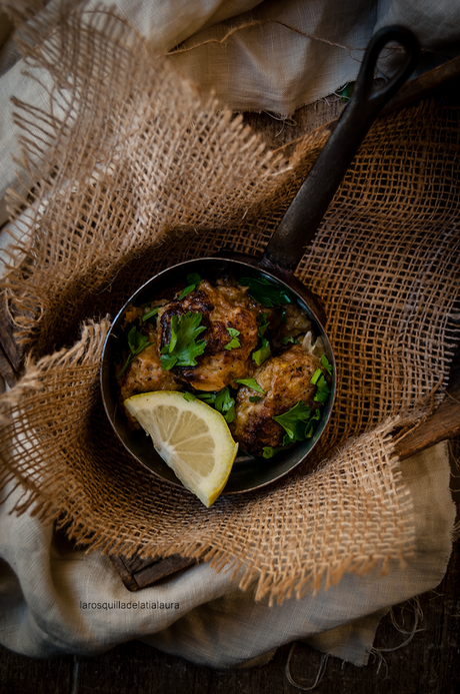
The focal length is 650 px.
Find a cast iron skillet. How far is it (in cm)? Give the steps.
Location: (272, 267)
Edges: (156, 474), (400, 27)
Apparent span = √((400 - 156)² + (474 - 27)²) = 509 px
Physical span ≈ 24.1 cm
Distance from the camera = focal length × physical span / apparent span = 650 × 24.1 / 509 = 30.8 cm
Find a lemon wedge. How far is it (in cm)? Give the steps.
Location: (188, 439)
Edges: (147, 392), (225, 483)
Apparent span = √((225 - 147)² + (483 - 392)²) = 120 px
Physical span ≈ 5.9 cm
Distance from the camera = focal length × physical span / apparent span = 650 × 5.9 / 120 = 32.0 cm
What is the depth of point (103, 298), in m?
0.355
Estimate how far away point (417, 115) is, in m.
0.325
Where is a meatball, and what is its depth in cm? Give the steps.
Location: (216, 334)
Edges: (216, 287), (216, 389)
Apparent span = 389 - 287 = 102 px
Physical span ≈ 5.1 cm
Distance from the camera = focal length × physical span / apparent span = 650 × 5.1 / 102 = 32.5 cm
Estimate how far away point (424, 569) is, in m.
0.376
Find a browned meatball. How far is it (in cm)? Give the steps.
Location: (275, 398)
Edges: (242, 446), (305, 351)
Apparent span = √((305 - 242)² + (446 - 351)²) = 114 px
Physical span ≈ 5.7 cm
Distance from the camera = focal length × physical span / apparent span = 650 × 5.7 / 114 = 32.5 cm
